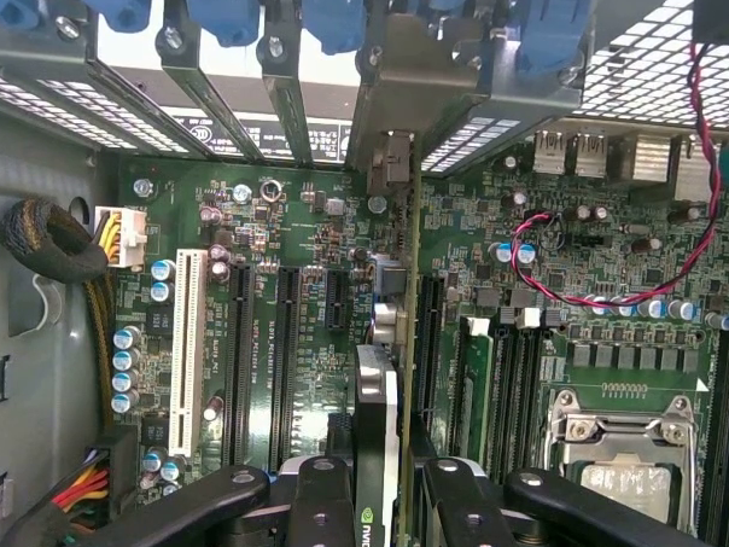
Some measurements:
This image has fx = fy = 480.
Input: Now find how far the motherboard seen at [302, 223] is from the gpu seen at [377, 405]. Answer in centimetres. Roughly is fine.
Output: Around 10 centimetres, point to point.
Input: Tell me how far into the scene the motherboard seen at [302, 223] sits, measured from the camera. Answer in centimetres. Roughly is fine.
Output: It's roughly 21 centimetres from the lens.
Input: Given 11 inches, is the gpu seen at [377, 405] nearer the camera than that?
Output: yes
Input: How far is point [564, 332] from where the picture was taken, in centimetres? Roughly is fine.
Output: About 22 centimetres from the camera.
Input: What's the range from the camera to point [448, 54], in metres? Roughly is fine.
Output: Depth: 0.10 metres.
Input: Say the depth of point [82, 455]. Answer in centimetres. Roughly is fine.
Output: Depth: 19 centimetres.
